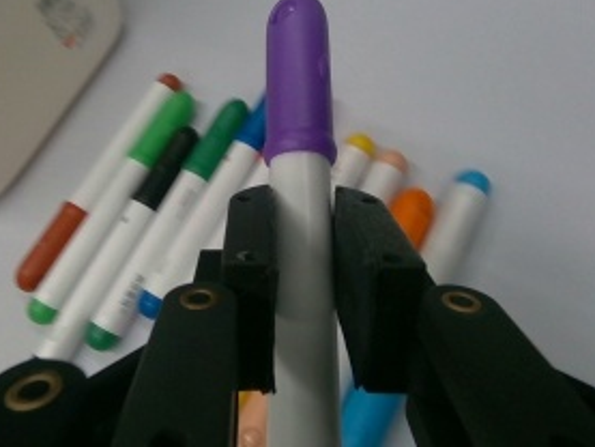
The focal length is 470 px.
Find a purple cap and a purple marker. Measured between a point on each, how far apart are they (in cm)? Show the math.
Purple cap: pixel (297, 84), depth ≈ 11.5 cm
Purple marker: pixel (303, 420), depth ≈ 8.5 cm
Offset in the image plane ≈ 6.8 cm
Depth offset = 11.5 − 8.5 = 3.0 cm
Total distance = √(offset in the image plane² + depth offset²) = √(6.8² + 3.0²) = 7.4 cm
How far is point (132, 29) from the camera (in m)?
0.297
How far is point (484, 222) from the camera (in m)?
0.189
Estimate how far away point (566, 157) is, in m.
0.192
